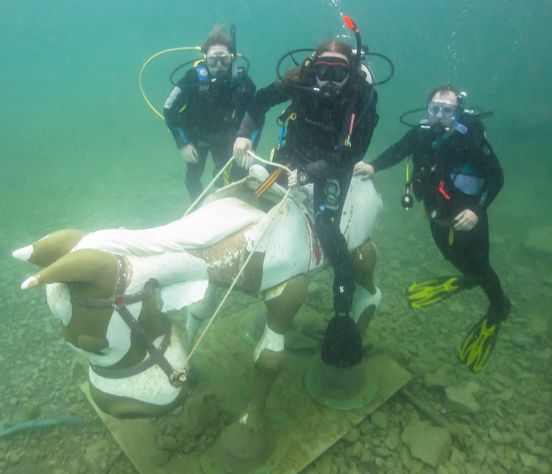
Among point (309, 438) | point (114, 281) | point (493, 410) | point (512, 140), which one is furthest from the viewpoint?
point (512, 140)

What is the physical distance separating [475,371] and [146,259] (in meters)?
3.85

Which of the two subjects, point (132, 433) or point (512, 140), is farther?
point (512, 140)

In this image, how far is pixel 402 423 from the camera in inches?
140

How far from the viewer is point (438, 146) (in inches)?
131

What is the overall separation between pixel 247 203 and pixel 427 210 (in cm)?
185

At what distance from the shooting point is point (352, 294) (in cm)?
303

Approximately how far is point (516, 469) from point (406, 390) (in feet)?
3.45

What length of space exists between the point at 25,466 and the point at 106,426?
72cm

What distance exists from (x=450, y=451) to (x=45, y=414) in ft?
13.0

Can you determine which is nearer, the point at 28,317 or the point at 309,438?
the point at 309,438

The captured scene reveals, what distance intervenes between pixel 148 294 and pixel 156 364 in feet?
1.44

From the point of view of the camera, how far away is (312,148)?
293cm

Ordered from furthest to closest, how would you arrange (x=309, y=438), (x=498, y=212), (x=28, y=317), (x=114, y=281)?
(x=498, y=212)
(x=28, y=317)
(x=309, y=438)
(x=114, y=281)

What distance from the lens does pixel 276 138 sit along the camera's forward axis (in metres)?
17.9

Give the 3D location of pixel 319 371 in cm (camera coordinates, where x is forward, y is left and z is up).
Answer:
(374, -44, -135)

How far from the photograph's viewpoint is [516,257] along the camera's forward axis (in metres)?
7.21

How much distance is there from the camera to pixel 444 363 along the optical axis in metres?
4.34

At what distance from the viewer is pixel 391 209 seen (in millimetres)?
9312

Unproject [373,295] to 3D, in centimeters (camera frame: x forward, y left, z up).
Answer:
(355, -93, -56)

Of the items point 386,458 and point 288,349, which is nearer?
point 386,458

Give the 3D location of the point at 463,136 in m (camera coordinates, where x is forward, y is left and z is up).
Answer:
(3.20, -1.61, 0.86)

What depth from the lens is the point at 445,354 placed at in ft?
14.8
